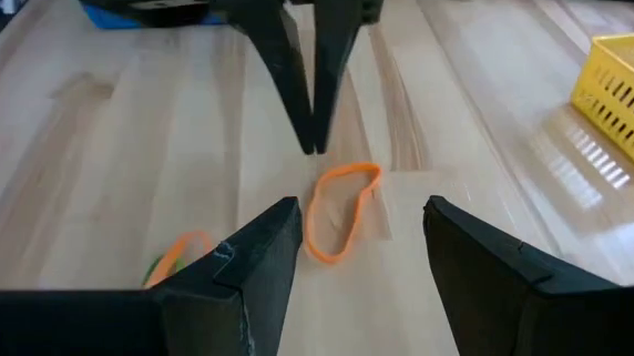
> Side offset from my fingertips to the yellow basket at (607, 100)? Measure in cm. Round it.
right: 20
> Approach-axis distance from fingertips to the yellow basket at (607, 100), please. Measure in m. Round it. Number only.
0.18
